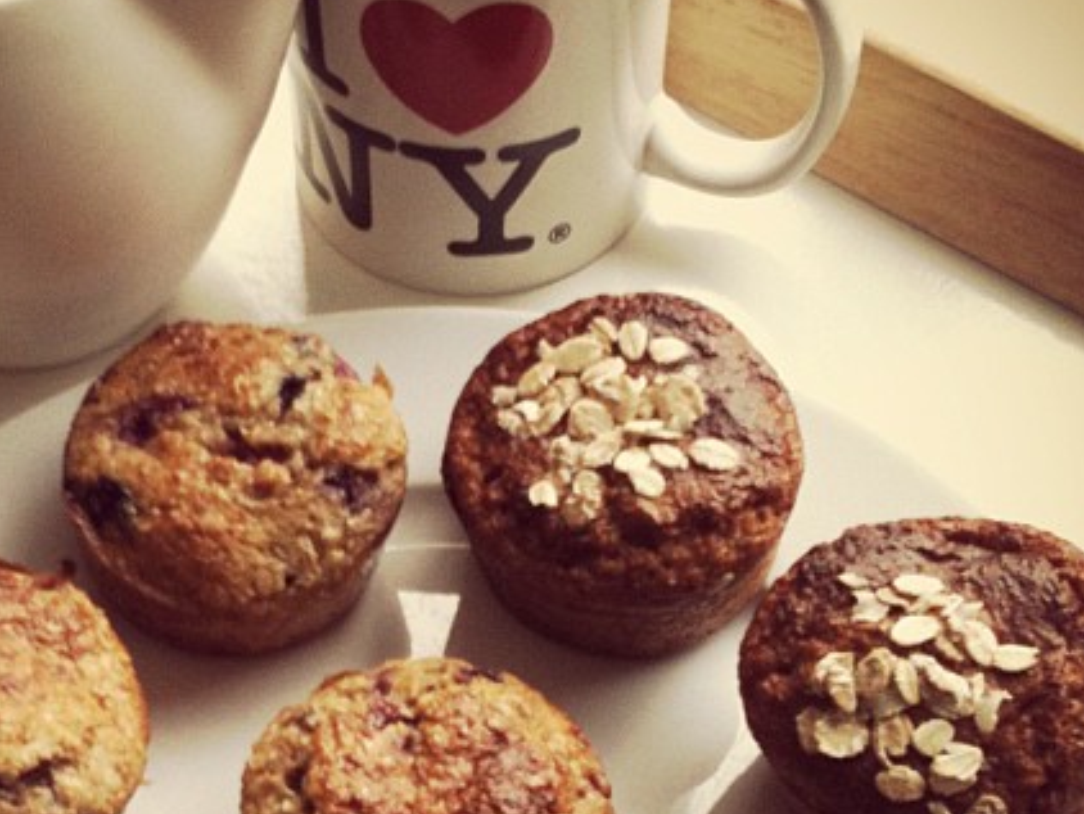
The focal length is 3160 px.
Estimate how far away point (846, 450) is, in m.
0.67
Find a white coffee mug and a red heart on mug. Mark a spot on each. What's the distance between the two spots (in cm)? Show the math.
White coffee mug: at (520, 65), depth ≈ 66.3 cm
Red heart on mug: at (455, 57), depth ≈ 66.0 cm
Difference in the image plane ≈ 1.4 cm
Depth difference = 66.3 − 66.0 = 0.3 cm
Total distance = √(difference in the image plane² + depth difference²) = √(1.4² + 0.3²) = 1.4 cm
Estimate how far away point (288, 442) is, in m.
0.64
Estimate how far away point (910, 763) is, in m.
0.60
